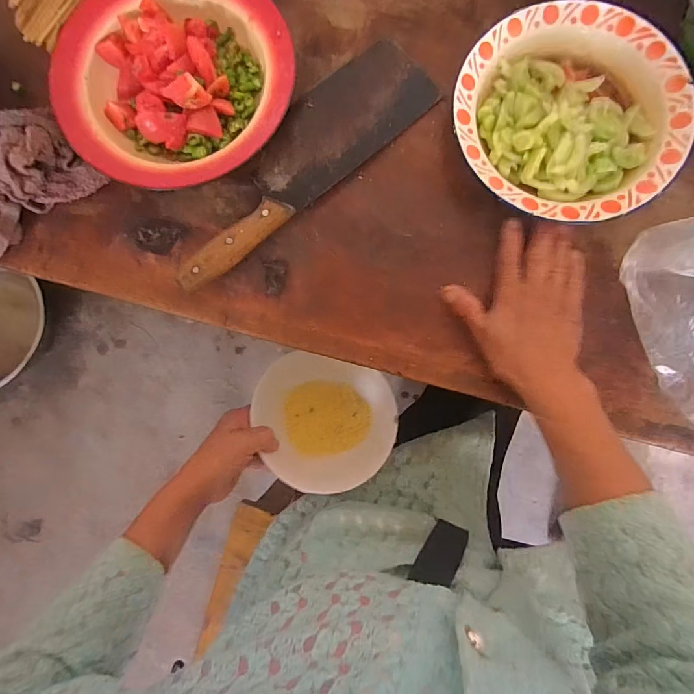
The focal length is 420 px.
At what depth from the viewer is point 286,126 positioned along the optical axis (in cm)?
39.8

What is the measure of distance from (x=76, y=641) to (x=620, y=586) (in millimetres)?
384

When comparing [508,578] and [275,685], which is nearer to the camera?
[275,685]

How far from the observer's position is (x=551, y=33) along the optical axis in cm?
38.2

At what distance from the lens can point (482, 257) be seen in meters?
0.40

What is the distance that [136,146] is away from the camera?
403 millimetres

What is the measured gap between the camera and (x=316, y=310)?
399 mm

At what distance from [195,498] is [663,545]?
1.211 feet

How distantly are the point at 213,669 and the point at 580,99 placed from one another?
524mm

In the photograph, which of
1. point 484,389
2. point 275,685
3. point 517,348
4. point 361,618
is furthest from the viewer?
point 484,389

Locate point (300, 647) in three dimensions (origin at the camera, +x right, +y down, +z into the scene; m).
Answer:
(-0.027, 0.172, 0.258)

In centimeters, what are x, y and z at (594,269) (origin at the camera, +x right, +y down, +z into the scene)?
(23.1, -7.4, 38.8)

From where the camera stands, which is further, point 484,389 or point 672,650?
point 484,389

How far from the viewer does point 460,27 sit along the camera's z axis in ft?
1.34

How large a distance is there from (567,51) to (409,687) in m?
0.52

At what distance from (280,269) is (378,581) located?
0.885 feet

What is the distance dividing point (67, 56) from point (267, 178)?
214mm

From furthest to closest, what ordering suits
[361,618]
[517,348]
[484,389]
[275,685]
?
1. [484,389]
2. [517,348]
3. [361,618]
4. [275,685]

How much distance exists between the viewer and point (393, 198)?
407 mm

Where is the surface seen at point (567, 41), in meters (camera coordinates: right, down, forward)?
(0.212, -0.294, 0.384)

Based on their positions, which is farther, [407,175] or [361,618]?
[407,175]

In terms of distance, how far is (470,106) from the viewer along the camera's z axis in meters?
0.38

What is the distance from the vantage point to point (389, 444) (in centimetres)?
46.3
